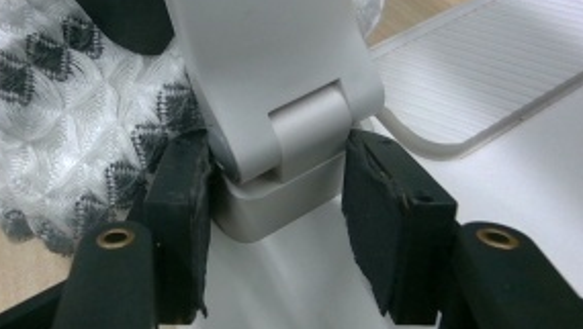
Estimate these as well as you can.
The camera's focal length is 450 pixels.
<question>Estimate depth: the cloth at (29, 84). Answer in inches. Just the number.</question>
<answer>3.4</answer>
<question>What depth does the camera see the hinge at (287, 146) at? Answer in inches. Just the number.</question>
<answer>3.4</answer>
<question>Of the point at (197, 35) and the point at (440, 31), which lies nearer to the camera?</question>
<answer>point at (197, 35)</answer>
